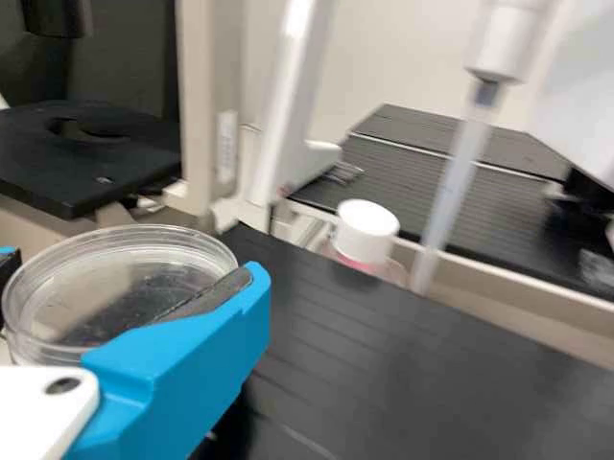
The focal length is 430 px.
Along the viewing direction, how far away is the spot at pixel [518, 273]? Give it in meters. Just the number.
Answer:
0.32
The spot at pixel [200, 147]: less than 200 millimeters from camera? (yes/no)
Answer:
no
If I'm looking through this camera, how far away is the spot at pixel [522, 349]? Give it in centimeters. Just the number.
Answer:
23
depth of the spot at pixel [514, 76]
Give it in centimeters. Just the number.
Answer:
25
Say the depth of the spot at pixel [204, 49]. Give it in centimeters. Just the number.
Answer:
25
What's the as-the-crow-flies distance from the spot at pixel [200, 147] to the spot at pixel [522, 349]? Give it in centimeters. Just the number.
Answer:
22
